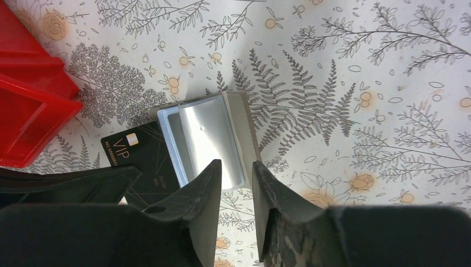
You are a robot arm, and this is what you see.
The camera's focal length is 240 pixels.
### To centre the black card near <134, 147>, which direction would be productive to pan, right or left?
left

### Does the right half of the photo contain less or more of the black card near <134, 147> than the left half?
less

